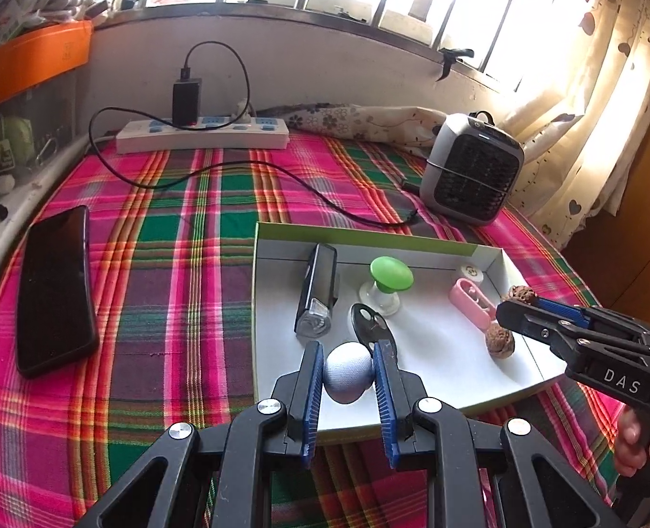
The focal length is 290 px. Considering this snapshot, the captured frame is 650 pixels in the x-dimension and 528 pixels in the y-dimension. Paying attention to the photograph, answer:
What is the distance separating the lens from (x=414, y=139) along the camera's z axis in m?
0.493

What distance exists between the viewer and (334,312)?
0.676ft

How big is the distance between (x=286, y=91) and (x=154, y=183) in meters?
0.298

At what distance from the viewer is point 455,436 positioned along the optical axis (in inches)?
2.38

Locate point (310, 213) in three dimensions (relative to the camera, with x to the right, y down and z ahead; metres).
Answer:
(-0.015, -0.049, 0.287)

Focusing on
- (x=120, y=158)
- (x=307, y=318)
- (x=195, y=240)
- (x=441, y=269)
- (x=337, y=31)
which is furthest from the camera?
(x=337, y=31)

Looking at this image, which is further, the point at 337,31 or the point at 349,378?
the point at 337,31

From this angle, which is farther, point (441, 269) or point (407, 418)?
point (441, 269)

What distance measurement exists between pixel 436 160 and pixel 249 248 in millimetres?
238

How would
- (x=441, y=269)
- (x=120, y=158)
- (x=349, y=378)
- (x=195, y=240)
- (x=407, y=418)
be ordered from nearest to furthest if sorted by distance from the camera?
(x=407, y=418) < (x=349, y=378) < (x=195, y=240) < (x=441, y=269) < (x=120, y=158)

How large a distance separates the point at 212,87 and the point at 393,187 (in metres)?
0.348

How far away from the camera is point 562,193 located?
0.685 metres

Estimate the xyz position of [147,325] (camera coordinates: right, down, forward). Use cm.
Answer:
(-11.7, 3.9, 16.6)

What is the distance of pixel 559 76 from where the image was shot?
39.2 cm

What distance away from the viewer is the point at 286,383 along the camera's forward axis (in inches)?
3.53

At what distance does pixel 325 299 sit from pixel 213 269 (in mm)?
93

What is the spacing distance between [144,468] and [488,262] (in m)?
0.315

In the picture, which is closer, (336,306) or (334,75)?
(336,306)

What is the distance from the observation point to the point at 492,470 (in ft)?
0.186

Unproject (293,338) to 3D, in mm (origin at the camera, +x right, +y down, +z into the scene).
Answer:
(-20, 47, 184)

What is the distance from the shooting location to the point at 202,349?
16.5 cm

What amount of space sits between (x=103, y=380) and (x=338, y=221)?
0.243 metres

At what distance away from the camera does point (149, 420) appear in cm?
12.5
